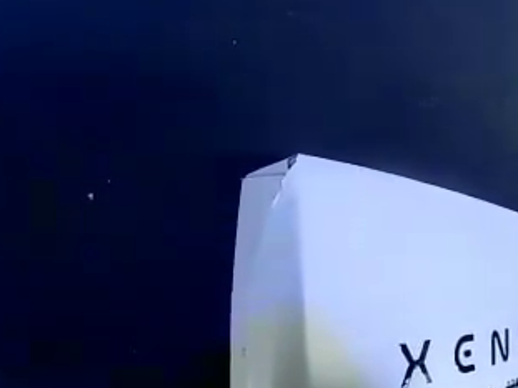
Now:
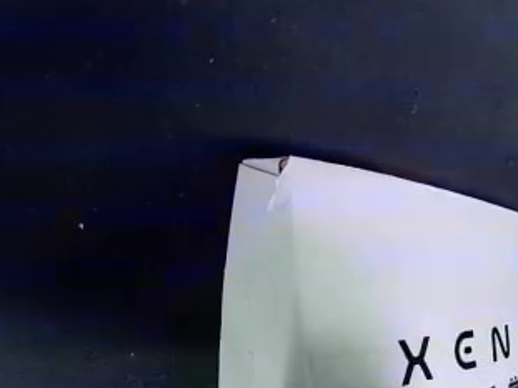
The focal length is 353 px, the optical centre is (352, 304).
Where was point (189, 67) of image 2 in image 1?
[199, 69]
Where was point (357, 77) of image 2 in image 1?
[360, 84]
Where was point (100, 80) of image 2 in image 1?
[111, 78]
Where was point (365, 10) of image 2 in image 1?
[362, 22]
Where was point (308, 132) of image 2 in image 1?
[317, 141]
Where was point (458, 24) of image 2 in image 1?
[448, 36]
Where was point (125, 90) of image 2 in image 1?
[135, 89]
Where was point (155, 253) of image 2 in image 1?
[161, 260]
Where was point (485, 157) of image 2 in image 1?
[486, 164]
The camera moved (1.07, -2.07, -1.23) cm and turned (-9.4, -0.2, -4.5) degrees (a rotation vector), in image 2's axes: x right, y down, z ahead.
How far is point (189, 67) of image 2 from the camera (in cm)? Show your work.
Match in image 1: (199, 69)
Lens distortion: too large to triangulate
Estimated depth ~ 9.8 cm
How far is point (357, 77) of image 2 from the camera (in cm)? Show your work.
Match in image 1: (360, 84)
Lens distortion: too large to triangulate
Estimated depth ~ 13.2 cm
